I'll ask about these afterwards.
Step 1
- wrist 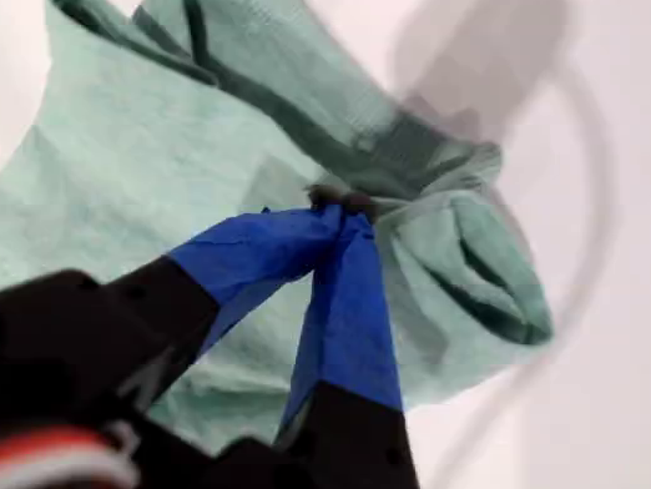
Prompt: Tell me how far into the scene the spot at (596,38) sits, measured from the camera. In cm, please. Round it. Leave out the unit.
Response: 20

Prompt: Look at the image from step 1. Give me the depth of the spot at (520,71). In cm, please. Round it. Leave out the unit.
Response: 20

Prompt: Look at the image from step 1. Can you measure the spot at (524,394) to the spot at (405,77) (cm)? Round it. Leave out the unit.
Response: 12

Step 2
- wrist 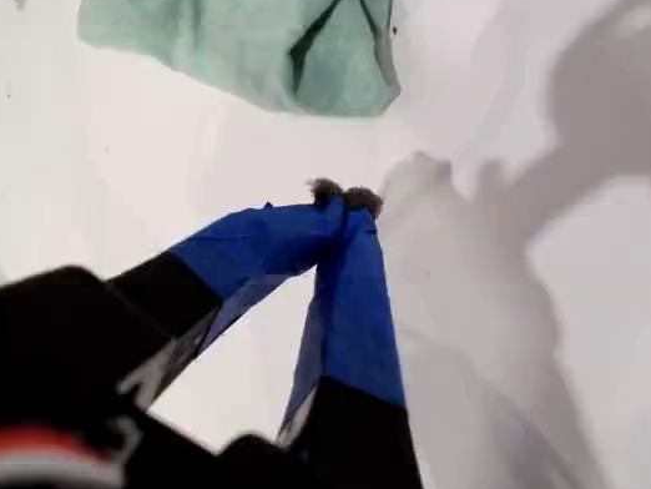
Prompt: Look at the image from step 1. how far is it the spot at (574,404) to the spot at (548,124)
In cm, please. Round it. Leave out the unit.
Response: 10

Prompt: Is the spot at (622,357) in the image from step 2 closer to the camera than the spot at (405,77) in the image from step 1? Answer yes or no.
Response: yes

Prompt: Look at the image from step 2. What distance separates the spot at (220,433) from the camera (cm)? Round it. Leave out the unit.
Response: 27

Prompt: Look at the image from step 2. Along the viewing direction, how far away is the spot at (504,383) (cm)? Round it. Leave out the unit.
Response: 19

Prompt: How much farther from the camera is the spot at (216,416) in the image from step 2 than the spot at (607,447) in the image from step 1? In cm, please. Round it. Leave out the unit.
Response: 7

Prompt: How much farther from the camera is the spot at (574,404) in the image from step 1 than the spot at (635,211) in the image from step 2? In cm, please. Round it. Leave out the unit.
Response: 4

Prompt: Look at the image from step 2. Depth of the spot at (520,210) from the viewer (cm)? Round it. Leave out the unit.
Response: 19

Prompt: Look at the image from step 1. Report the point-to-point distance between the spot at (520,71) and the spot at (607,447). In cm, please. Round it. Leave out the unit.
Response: 13

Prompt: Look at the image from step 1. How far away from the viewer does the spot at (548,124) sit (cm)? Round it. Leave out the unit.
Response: 20

